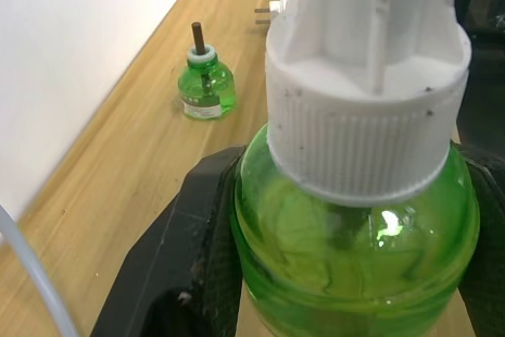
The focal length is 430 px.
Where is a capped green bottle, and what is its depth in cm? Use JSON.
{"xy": [355, 229], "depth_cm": 6.2}
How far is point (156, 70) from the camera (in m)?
0.378
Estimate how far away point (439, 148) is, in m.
0.061
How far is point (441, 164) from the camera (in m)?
0.063
